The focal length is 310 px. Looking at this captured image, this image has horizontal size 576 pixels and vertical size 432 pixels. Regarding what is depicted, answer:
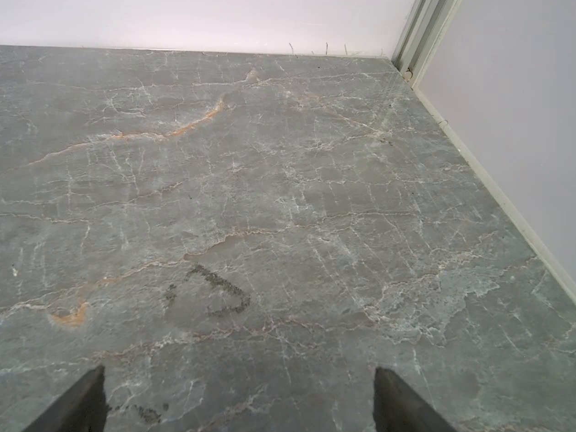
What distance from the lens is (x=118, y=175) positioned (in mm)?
218

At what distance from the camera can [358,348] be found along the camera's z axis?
178 mm

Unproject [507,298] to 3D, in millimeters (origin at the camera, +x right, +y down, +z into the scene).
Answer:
(135, 49, 220)

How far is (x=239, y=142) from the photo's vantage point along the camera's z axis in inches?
10.48

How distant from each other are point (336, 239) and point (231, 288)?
8.1 centimetres

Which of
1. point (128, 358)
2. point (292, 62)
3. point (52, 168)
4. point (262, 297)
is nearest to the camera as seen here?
point (128, 358)

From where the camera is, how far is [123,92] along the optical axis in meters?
0.28

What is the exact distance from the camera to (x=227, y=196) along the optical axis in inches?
8.89

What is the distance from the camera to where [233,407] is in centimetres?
14.7

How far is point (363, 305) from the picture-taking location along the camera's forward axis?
7.67 inches

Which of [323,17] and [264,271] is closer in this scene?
[264,271]

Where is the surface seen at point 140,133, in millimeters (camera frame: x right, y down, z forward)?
(-129, -67, 250)

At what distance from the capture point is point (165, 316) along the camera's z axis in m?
0.17

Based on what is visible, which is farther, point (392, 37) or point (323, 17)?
point (392, 37)

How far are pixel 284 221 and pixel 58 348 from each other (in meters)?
0.15

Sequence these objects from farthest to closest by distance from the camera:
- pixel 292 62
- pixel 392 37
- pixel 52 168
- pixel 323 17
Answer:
pixel 392 37 → pixel 323 17 → pixel 292 62 → pixel 52 168

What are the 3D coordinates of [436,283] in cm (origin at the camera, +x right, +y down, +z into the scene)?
(9.2, 4.0, 21.6)

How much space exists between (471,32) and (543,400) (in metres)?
0.32

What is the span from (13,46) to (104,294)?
0.33m

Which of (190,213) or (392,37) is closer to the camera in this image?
(190,213)

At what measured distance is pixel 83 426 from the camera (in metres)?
0.08

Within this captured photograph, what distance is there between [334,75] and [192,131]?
0.19 meters

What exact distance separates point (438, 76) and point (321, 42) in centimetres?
15.0
